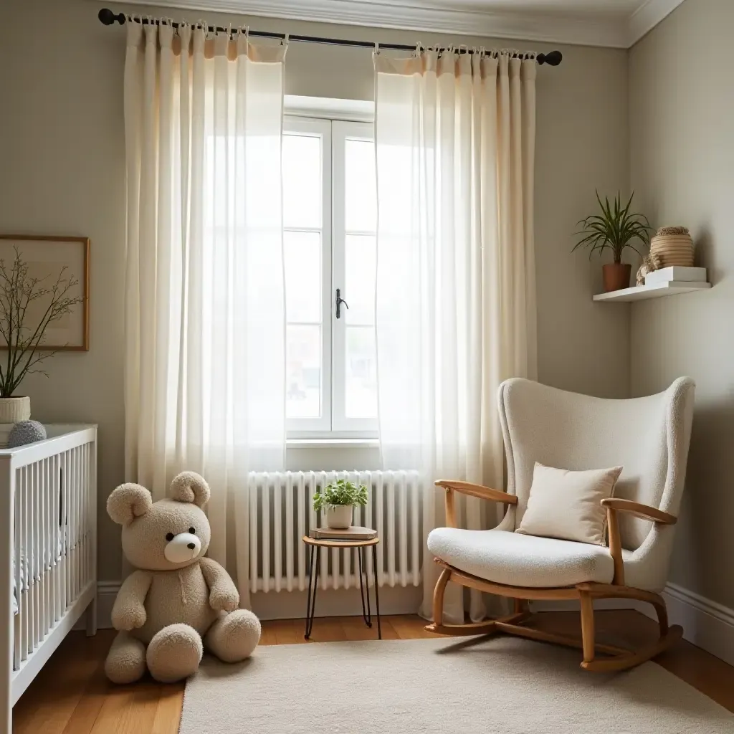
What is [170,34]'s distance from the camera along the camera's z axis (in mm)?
3025

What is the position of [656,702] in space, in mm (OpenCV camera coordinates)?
(894, 1036, 2303)

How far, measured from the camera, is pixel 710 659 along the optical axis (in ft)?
8.95

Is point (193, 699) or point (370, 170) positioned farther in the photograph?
point (370, 170)

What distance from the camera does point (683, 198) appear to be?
3.09 m

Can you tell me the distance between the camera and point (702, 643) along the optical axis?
9.39 feet

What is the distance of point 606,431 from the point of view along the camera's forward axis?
304 centimetres

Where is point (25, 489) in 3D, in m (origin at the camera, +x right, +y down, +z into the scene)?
(-0.94, 0.34, 2.04)

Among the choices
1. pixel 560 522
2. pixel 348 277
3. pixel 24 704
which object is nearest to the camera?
pixel 24 704

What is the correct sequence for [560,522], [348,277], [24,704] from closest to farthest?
[24,704]
[560,522]
[348,277]

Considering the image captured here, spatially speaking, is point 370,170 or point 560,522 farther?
point 370,170

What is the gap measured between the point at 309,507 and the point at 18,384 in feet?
4.21

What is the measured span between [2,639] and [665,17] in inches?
134

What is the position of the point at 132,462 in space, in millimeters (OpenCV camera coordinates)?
(-945, 386, 3008)

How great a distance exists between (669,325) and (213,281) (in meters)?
1.94

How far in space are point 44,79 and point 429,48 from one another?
5.36ft

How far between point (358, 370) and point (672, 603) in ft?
5.44

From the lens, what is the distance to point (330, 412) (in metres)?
3.37

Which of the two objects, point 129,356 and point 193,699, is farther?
point 129,356

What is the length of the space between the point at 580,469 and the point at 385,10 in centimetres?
215

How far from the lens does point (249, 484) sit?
3.09m

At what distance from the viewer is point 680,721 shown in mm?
2170

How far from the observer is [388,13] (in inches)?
129
